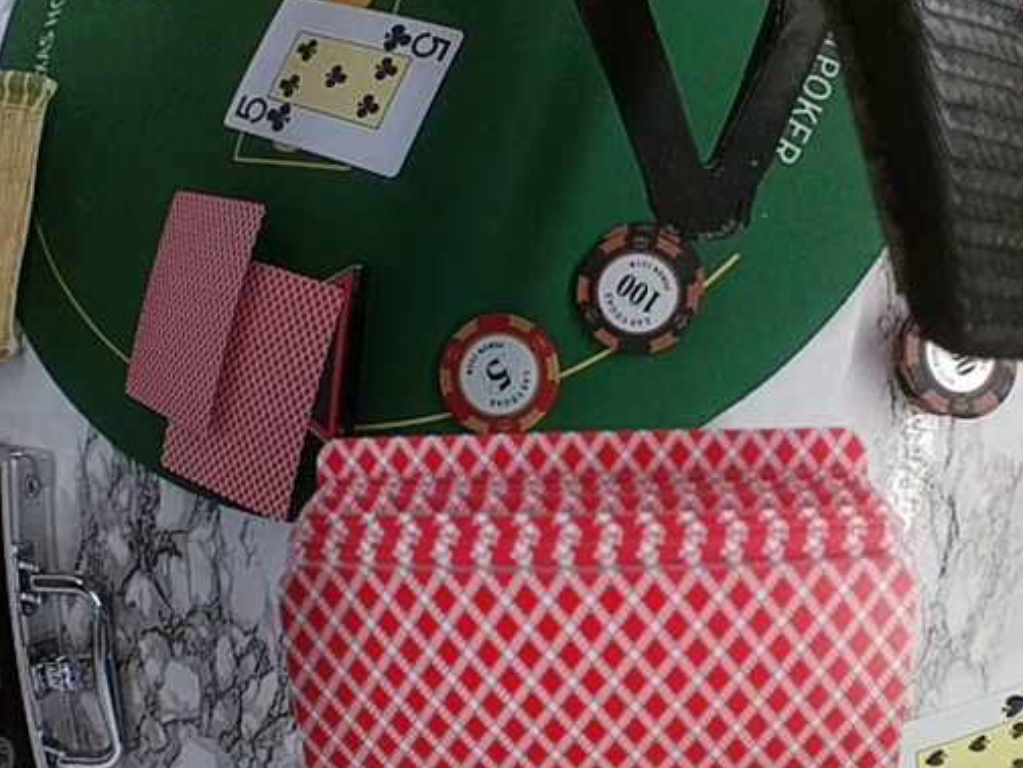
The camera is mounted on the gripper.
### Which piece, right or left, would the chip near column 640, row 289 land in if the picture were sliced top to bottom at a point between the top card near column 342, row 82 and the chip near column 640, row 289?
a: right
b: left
a: right

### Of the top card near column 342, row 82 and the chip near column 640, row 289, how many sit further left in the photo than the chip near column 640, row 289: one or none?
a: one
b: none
a: one

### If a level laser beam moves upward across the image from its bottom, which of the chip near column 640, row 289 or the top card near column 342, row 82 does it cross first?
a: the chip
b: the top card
a: the chip

